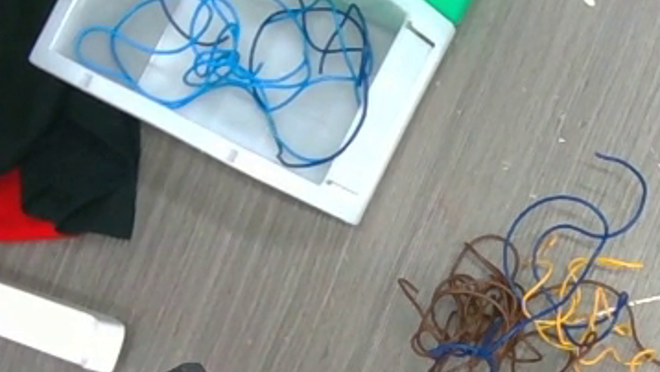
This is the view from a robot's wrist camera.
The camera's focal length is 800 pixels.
<question>Which has the larger distance to the camera, the point at (172,172) or the point at (653,133)?</question>
<answer>The point at (172,172) is further.</answer>
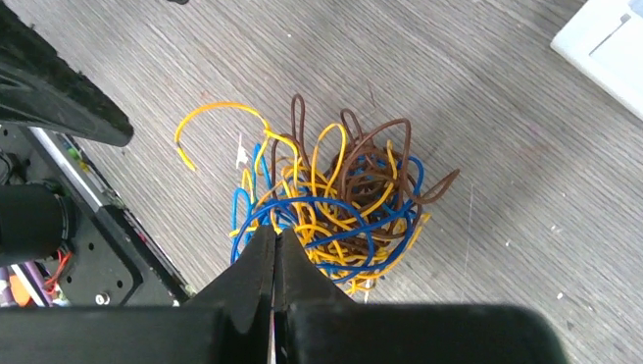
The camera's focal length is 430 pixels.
<question>Which has the larger distance to the camera, the point at (442,162) or the point at (26,290)?</question>
<answer>The point at (26,290) is further.</answer>
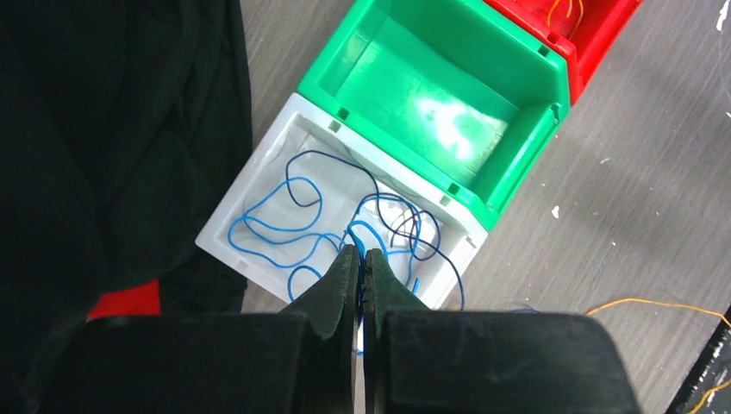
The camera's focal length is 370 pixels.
<question>Which has the larger distance to the camera, the point at (343,123) or the point at (445,385)?</question>
<answer>The point at (343,123) is further.</answer>
